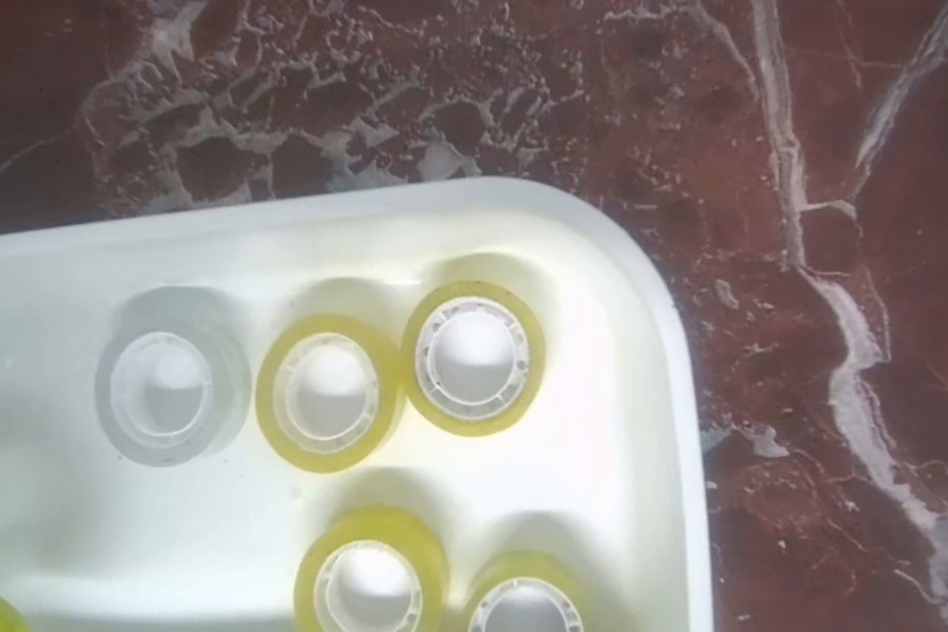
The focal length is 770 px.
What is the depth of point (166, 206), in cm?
27.1
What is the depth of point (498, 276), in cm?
25.3
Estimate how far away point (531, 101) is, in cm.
25.4
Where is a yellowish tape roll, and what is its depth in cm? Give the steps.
Position in the image: (471, 347)
Endpoints: (406, 369), (544, 346)
Span in pixels = √((544 - 406)² + (369 - 346)²) = 140 px
Real span ≈ 4.4 cm
Distance = focal length · real span / span in pixels = 770 · 4.4 / 140 = 24.2 cm
